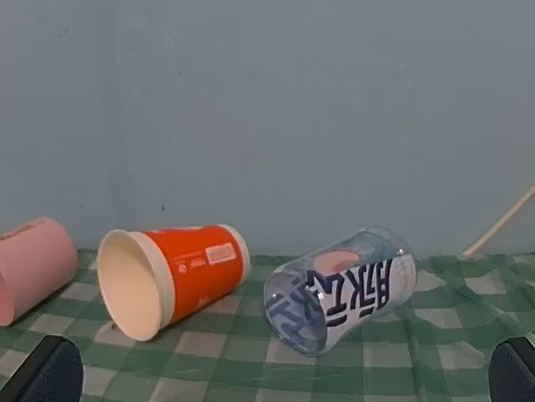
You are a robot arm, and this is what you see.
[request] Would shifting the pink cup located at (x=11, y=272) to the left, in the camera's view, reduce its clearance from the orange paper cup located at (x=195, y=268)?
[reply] No.
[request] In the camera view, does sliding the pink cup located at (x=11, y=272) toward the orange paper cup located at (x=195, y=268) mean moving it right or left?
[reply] Right.
